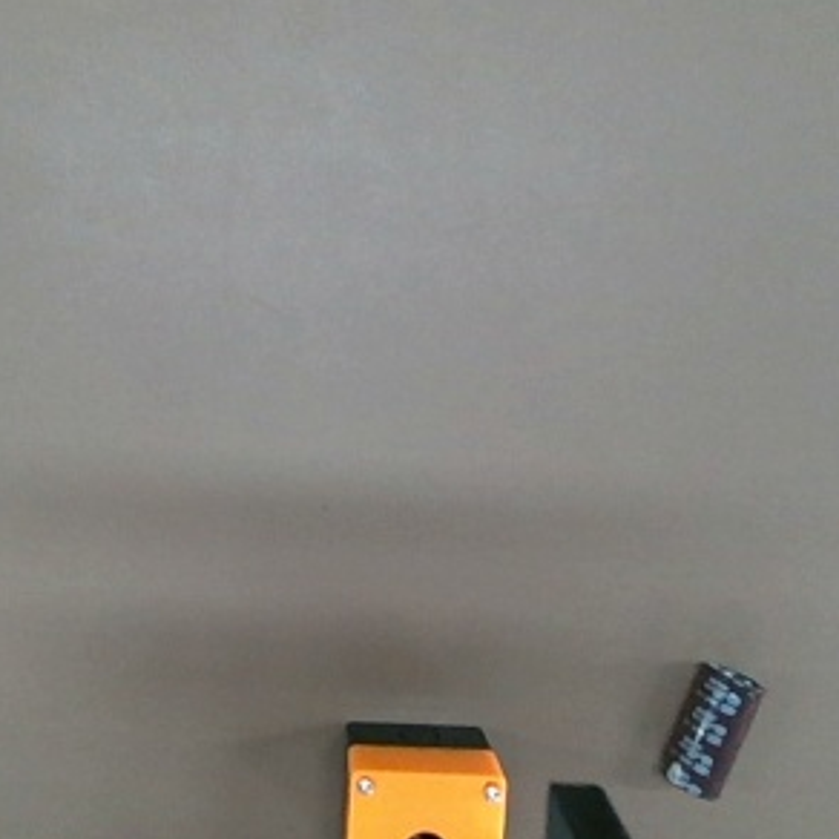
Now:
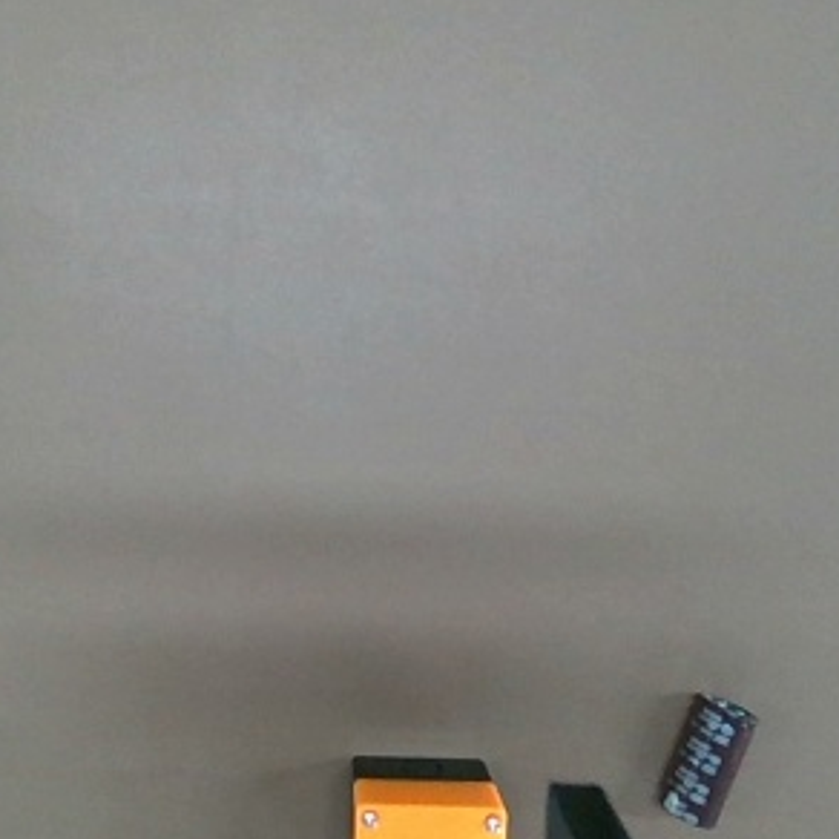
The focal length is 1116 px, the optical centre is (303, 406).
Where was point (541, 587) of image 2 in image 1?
[545, 551]
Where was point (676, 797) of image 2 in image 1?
[679, 767]
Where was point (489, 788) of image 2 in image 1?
[488, 756]
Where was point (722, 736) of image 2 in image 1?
[728, 706]
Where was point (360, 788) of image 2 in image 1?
[355, 755]
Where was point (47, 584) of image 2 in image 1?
[34, 540]
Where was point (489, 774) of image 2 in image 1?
[488, 741]
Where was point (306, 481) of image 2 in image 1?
[303, 437]
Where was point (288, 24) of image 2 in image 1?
out of view
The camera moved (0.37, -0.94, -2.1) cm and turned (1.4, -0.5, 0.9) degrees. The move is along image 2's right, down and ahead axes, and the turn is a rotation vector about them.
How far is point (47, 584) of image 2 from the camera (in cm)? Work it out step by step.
Same point in image 1: (34, 540)
Lens distortion: small
Without the rotation = (34, 540) rotated by (-1.4, 0.5, -0.9) degrees = (46, 572)
Disparity in y = 572 - 584 = -12 px
Pixels from centre = 572 - 406 = 166 px
Depth = (focal length * move down - pixels from centre * move ahead) / disparity = (1116 * (-0.94) - 166 * (-2.1)) / (-12) = (-1049.04 - (-348.6)) / (-12) = -700.44 / (-12) = 58.4 cm
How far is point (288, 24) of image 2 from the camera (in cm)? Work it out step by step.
Same point in image 1: out of view, so can't triangulate
Depth by eye ≈ 56.1 cm
